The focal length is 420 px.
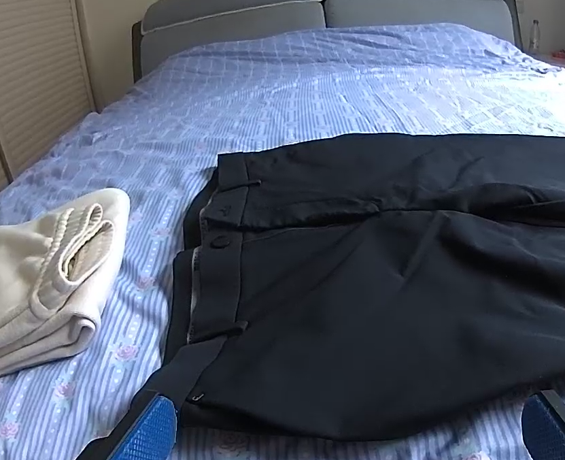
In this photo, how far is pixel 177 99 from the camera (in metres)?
1.130

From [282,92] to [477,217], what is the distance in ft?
2.126

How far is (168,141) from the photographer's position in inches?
29.98

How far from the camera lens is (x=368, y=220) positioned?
40.6cm

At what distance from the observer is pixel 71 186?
26.69 inches

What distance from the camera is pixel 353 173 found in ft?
1.656

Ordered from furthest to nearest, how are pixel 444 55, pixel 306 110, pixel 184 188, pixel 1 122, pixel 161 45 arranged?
pixel 161 45 → pixel 1 122 → pixel 444 55 → pixel 306 110 → pixel 184 188

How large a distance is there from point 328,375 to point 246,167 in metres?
0.375

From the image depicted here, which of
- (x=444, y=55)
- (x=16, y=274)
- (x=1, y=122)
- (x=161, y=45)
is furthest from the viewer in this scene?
(x=161, y=45)

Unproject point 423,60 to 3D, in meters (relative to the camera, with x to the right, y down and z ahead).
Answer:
(0.433, -0.556, 1.227)

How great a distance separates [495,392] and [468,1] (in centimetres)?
196.7

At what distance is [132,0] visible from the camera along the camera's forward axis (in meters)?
1.975

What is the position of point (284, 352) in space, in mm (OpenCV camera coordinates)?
(0, 85, 287)

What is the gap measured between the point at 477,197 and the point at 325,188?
0.552ft

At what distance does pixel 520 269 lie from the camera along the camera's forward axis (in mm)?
333

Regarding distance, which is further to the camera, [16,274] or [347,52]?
[347,52]

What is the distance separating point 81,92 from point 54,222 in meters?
2.048

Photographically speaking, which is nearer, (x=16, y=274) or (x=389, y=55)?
(x=16, y=274)

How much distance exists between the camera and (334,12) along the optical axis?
170.1 cm

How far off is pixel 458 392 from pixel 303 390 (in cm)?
9.9

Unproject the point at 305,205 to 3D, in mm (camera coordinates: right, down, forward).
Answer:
(24, -26, 448)

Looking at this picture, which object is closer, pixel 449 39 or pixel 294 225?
pixel 294 225

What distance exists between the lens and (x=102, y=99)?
7.332ft
